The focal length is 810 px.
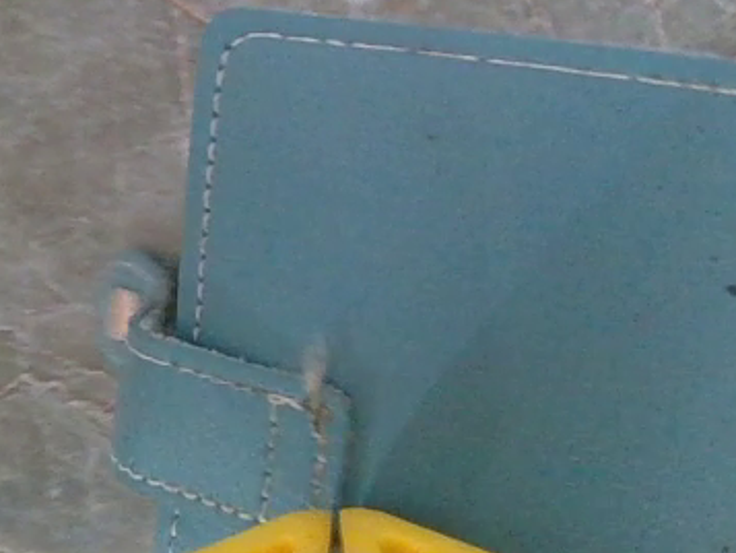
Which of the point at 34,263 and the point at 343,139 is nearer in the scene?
the point at 343,139

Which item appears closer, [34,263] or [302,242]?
[302,242]

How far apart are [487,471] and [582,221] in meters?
0.031

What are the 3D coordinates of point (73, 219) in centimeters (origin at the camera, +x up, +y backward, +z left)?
(1.1, -15.3, 5.7)

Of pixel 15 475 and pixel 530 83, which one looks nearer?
pixel 530 83

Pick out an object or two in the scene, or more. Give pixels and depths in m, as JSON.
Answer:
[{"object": "card holder", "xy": [532, 273], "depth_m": 0.090}]

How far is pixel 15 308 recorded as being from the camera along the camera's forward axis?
16.1 cm

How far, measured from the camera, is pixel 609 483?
91 millimetres

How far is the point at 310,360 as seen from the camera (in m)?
0.101

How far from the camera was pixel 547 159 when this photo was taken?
0.088m

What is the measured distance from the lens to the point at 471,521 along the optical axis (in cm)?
9.6

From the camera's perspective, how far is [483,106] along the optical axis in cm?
9.0

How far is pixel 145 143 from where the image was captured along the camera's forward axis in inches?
5.69

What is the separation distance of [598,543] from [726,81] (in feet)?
0.169

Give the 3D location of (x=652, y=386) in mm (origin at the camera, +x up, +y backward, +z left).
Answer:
(-12, -88, -30)

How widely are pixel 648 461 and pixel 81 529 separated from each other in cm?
11.3

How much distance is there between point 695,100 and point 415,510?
0.184 ft

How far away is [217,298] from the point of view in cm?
10.6
